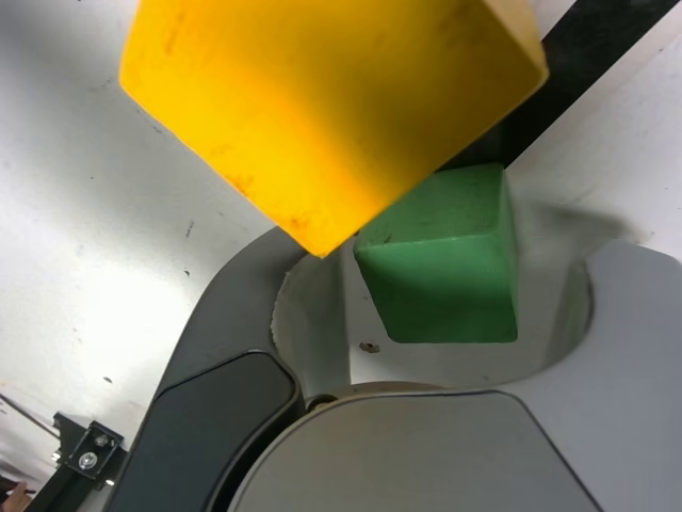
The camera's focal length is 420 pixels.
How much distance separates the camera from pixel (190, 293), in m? About 0.228 m.
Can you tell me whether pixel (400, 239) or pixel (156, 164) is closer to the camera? Pixel (400, 239).
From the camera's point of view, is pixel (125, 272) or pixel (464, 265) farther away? Pixel (125, 272).
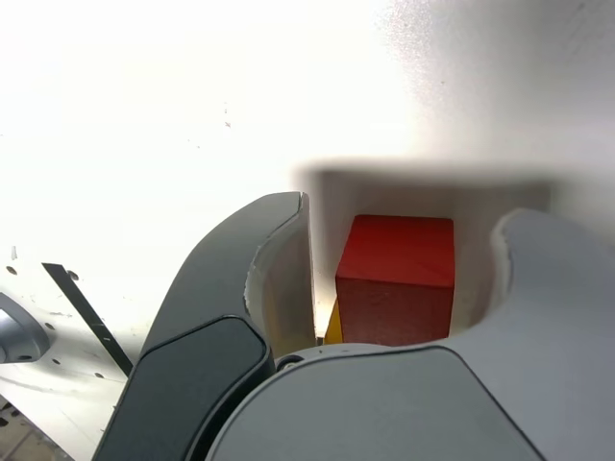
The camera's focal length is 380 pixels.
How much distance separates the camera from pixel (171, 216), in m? About 0.197 m.
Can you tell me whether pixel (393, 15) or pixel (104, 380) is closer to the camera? Pixel (393, 15).
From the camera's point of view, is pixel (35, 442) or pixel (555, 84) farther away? Pixel (35, 442).
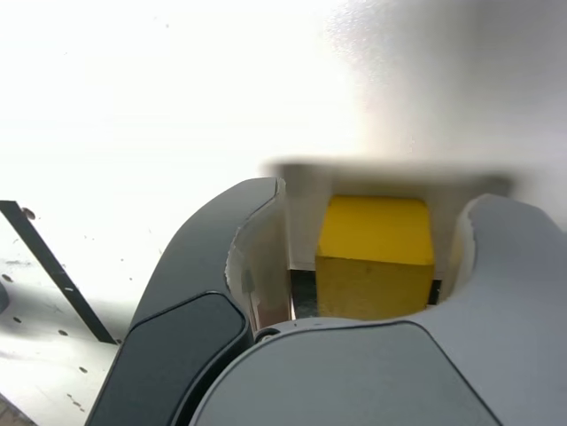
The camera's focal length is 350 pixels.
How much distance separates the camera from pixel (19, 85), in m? About 0.163 m.
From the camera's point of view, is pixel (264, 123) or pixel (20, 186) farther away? Pixel (20, 186).
